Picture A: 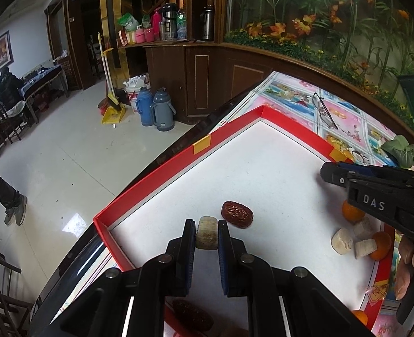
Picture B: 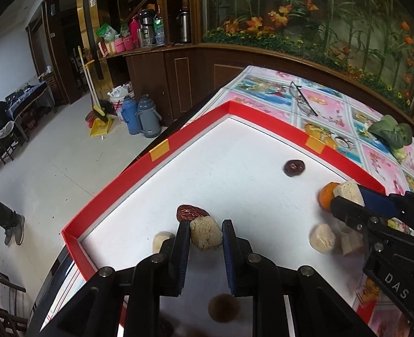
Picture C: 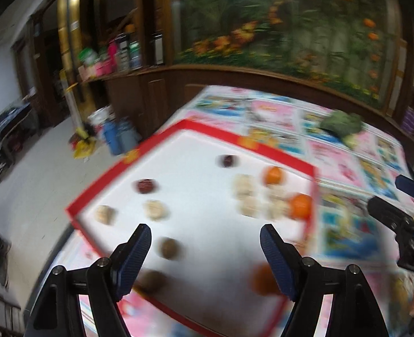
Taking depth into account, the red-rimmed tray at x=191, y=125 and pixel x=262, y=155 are 14.1 centimetres apart.
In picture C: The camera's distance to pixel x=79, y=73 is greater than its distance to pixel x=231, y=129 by 86.5 centimetres.
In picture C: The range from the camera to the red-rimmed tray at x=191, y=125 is 32.1 centimetres.
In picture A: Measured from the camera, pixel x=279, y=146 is 21.7 centimetres away.
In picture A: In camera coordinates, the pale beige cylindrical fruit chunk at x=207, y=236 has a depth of 10.7 centimetres.
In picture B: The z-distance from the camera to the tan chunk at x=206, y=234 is 10.7 centimetres.
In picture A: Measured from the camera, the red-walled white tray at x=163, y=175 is 15.3 centimetres away.
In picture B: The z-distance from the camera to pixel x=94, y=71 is 141.2 centimetres.
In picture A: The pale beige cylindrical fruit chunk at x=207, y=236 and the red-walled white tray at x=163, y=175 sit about 7.1 centimetres from each other.
